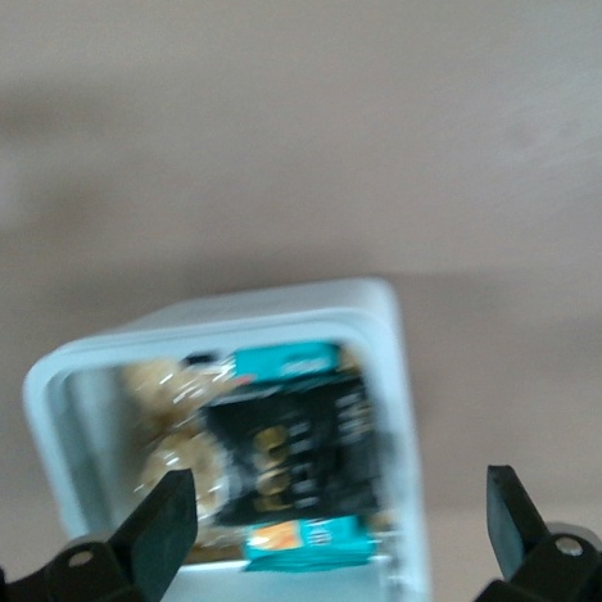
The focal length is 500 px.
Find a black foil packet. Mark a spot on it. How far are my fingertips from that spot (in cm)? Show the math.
Where the fingertips would meet: pixel (342, 476), depth ≈ 16.4 cm
Black foil packet: pixel (297, 438), depth ≈ 20.3 cm
Ahead = object depth - fingertip depth = 20.3 - 16.4 = 3.9 cm
Right of the fingertips ≈ -2.1 cm
Down from the fingertips ≈ -0.2 cm
Total distance = √(ahead² + right² + down²) = √(3.9² + (-2.1)² + (-0.2)²) = 4.4 cm
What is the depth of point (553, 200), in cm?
28.6
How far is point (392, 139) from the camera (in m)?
0.282
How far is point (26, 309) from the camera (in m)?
0.312
